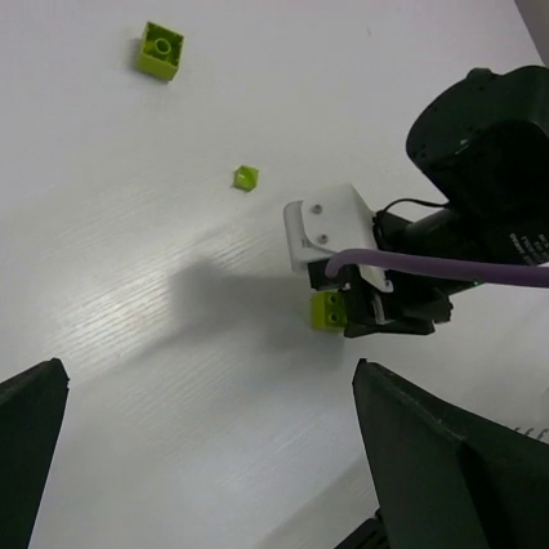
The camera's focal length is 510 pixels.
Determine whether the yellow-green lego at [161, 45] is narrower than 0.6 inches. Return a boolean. false
